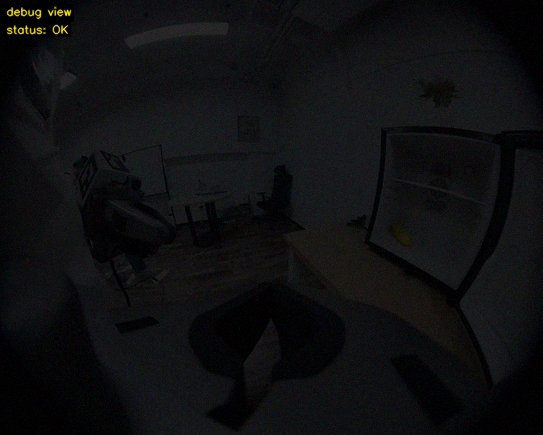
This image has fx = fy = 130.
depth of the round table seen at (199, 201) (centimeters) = 153
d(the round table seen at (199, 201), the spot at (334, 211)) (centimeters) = 173
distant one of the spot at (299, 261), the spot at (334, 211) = spot at (334, 211)
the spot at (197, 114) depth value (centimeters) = 182
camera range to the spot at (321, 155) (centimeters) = 157
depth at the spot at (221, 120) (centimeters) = 202
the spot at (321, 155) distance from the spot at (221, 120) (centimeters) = 199
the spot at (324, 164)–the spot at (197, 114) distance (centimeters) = 246
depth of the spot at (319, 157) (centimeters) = 161
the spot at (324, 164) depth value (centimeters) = 155
